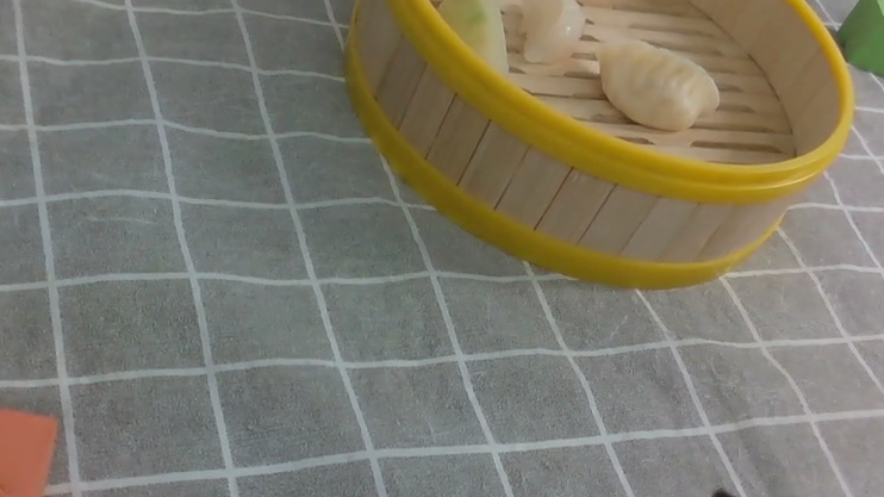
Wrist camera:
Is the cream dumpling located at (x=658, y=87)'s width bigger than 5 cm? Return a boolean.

False

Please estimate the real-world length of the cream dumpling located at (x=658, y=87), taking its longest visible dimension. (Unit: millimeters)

57

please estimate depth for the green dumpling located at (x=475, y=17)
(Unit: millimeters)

469

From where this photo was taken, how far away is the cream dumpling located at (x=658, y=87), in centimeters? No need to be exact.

48

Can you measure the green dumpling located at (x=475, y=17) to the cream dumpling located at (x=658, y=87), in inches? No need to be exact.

3

